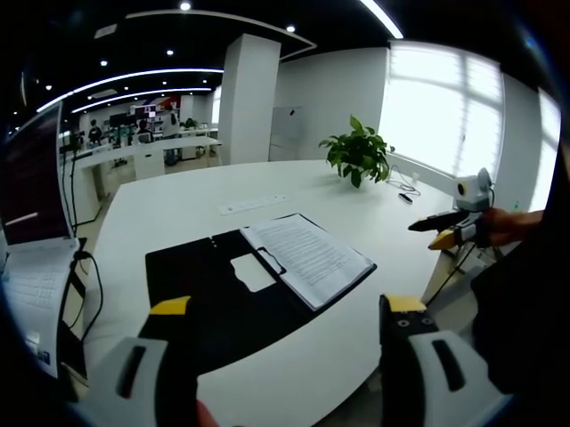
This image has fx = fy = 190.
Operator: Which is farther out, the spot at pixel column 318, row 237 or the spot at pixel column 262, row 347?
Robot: The spot at pixel column 318, row 237.
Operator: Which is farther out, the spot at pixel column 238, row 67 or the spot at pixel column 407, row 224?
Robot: The spot at pixel column 238, row 67.
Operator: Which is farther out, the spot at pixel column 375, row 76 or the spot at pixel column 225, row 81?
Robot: The spot at pixel column 225, row 81.
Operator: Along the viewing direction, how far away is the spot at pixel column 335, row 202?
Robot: About 772 millimeters.
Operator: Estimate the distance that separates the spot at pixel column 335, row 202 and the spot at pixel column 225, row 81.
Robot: About 3007 millimeters.
